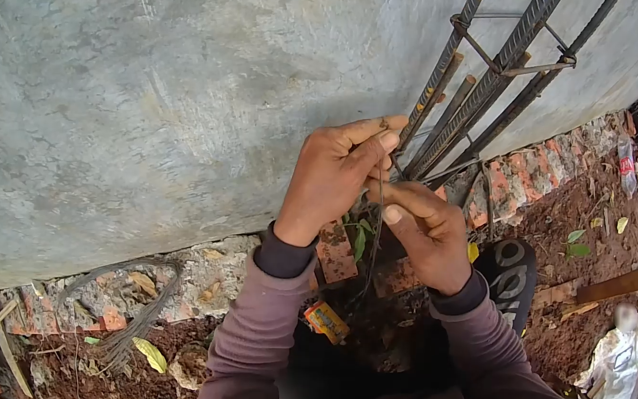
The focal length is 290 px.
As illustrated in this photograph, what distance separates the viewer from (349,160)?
25.3 centimetres

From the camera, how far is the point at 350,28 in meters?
0.205

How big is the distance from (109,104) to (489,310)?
0.432 m

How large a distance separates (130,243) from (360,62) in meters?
0.535

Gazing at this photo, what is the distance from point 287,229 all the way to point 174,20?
0.188 m

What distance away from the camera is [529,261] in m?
0.381

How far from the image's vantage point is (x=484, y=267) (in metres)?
0.428

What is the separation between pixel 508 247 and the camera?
413 mm

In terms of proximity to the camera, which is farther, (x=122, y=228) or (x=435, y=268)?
(x=122, y=228)

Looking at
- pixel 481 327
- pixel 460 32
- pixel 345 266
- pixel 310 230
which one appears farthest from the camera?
pixel 345 266

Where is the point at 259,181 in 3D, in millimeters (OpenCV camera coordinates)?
(-89, -27, 436)

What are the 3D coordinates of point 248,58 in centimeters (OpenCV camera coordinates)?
(-5.5, -11.0, 20.6)

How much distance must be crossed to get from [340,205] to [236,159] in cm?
16.6

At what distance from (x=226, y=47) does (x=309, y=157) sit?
0.375ft

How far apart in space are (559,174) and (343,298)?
844 mm

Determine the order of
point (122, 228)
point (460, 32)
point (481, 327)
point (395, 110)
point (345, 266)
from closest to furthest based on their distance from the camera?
point (460, 32)
point (481, 327)
point (395, 110)
point (122, 228)
point (345, 266)

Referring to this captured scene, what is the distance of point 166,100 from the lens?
21.3cm

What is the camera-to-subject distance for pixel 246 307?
11.05 inches

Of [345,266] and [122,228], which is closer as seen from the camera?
[122,228]

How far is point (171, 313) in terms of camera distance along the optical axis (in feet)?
2.011

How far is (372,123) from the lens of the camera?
0.850ft

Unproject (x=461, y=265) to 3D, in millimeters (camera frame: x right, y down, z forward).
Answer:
(140, 66, 259)
